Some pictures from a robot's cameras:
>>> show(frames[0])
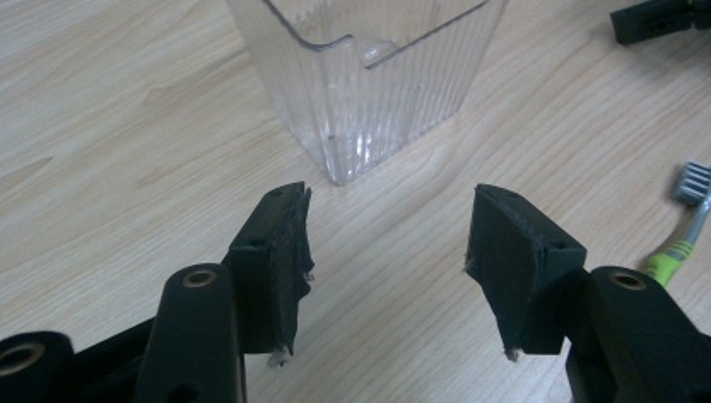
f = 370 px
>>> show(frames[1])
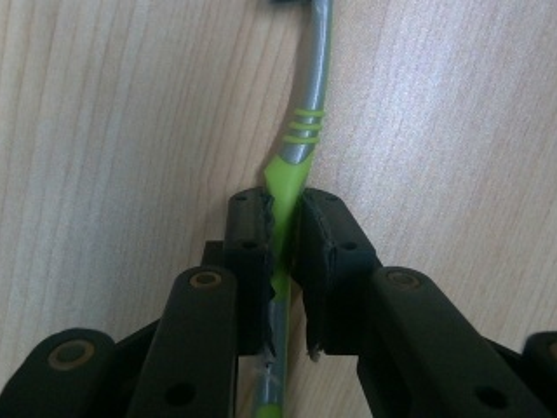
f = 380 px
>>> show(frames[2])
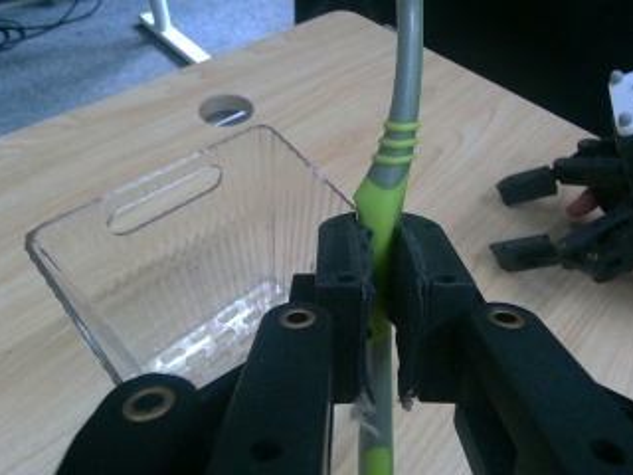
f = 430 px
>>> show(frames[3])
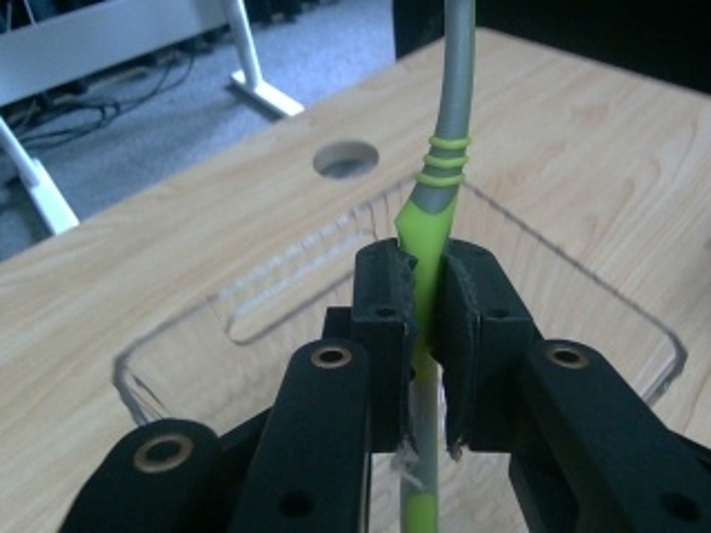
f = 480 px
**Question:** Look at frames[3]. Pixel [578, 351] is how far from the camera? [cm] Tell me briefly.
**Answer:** Somewhere near 7.3cm.

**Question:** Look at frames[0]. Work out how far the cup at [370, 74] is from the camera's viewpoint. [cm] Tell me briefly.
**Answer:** That's 14.5cm.

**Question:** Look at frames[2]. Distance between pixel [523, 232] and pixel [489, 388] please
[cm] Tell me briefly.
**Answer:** Roughly 29.6cm.

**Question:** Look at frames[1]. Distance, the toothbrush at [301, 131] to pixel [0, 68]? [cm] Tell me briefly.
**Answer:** Roughly 8.5cm in a straight line.

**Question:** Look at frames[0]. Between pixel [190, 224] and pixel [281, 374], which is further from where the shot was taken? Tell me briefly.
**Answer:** Pixel [190, 224] is more distant.

